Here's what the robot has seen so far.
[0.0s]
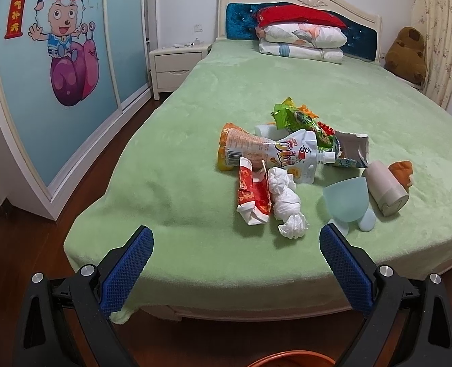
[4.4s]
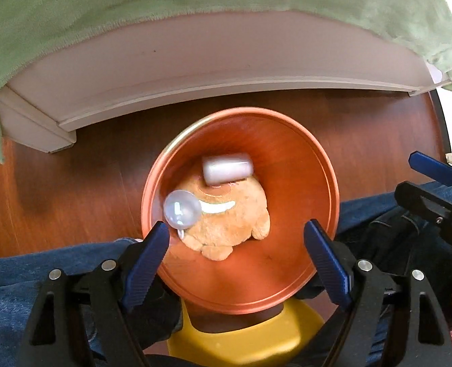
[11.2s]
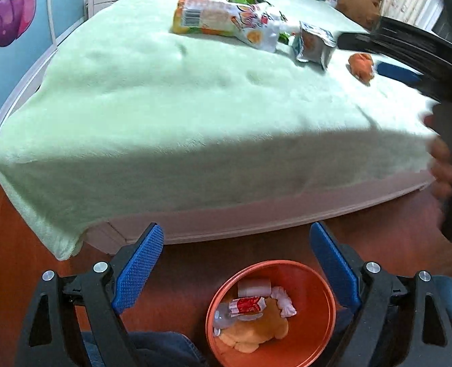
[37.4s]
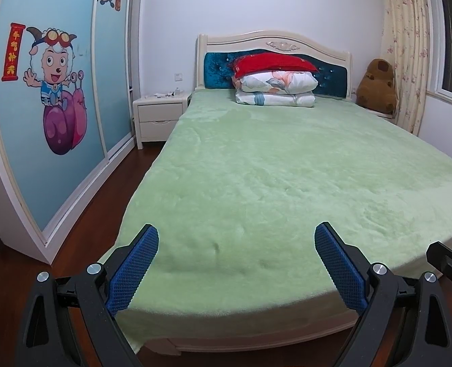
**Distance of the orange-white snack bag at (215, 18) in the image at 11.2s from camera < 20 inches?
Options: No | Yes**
Yes

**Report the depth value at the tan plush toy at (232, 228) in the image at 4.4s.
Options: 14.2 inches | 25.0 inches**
14.2 inches

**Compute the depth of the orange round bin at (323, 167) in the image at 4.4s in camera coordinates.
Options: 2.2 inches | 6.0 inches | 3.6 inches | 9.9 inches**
9.9 inches

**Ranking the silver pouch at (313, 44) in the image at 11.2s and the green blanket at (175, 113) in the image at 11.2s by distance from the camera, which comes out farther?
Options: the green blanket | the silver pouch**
the silver pouch

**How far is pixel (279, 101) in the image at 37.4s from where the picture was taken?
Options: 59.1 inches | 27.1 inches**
59.1 inches

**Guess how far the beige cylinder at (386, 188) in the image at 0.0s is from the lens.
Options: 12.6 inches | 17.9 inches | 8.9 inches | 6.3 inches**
8.9 inches

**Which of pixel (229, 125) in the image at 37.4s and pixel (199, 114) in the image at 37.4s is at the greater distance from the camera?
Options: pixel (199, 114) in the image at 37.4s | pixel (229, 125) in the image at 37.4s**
pixel (199, 114) in the image at 37.4s

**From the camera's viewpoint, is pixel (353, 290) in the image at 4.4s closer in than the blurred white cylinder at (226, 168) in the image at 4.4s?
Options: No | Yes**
Yes

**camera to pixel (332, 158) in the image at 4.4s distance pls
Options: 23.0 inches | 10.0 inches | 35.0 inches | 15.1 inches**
23.0 inches

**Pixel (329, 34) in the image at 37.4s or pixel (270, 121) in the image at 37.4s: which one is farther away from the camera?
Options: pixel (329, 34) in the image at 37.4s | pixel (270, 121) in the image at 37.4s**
pixel (329, 34) in the image at 37.4s

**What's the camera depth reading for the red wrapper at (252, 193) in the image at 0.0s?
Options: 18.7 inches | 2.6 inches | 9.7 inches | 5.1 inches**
9.7 inches

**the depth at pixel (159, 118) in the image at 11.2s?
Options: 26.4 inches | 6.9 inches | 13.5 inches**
6.9 inches

